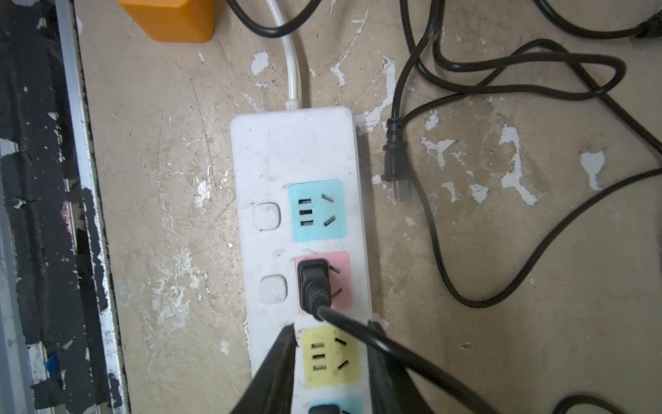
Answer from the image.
The lateral move that lines the hand up with the seated plug at 311,283 is 1.0 cm to the left.
Lining up the fingers on the white power strip at 293,143 means moving them 2.3 cm to the left and 5.6 cm up.
The arm's lateral step to align the jaws with the empty blue socket at 317,209 is 0.9 cm to the left.
Relative to the jaws, the side-to-side position of the loose plug at 395,161 is 4.2 cm to the right.
Along the gripper's pointing direction, the loose plug at 395,161 lies ahead of the fingertips by 8.6 cm.
The photo places the seated plug at 311,283 at a depth of 12.0 cm.
